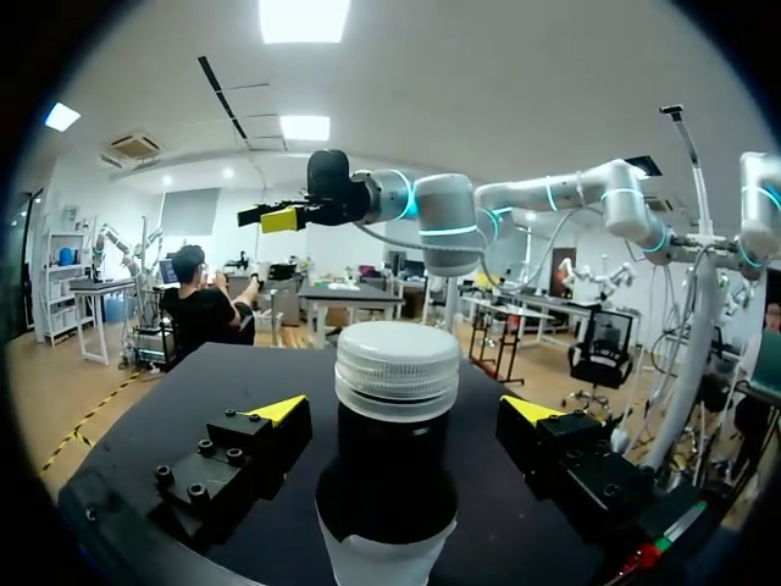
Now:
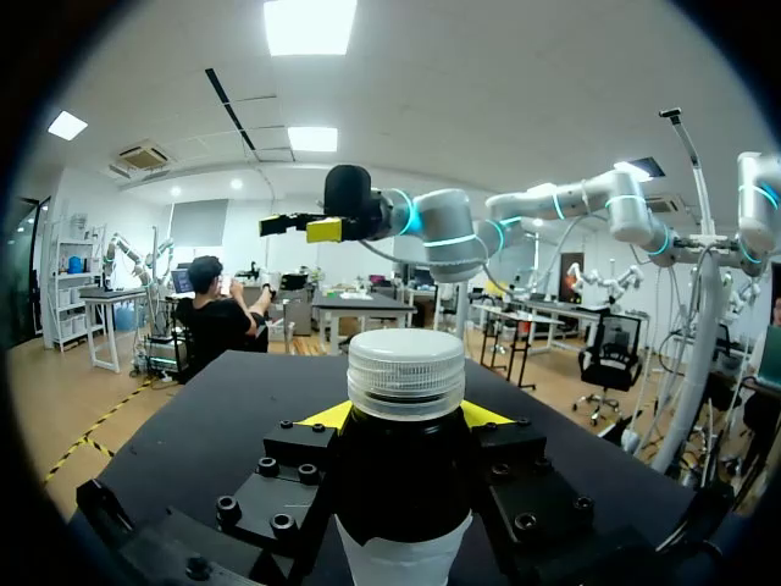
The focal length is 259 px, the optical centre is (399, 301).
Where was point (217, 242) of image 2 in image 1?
[208, 231]
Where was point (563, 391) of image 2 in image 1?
[552, 386]
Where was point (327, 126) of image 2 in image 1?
[319, 114]
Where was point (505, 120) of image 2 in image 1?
[500, 112]
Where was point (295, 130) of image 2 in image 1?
[287, 118]
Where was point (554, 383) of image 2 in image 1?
[543, 378]
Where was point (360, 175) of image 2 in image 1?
[340, 159]
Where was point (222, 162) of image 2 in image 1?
[213, 151]
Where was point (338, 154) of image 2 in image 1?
[329, 143]
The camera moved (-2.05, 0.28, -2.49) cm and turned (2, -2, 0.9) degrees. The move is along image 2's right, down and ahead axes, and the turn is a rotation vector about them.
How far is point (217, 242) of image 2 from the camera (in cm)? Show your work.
Same point in image 1: (208, 231)
Lens distortion: too large to triangulate
Depth ≈ 337.5 cm
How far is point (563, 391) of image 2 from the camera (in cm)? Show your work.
Same point in image 1: (552, 386)
Lens distortion: too large to triangulate
Depth ≈ 232.7 cm
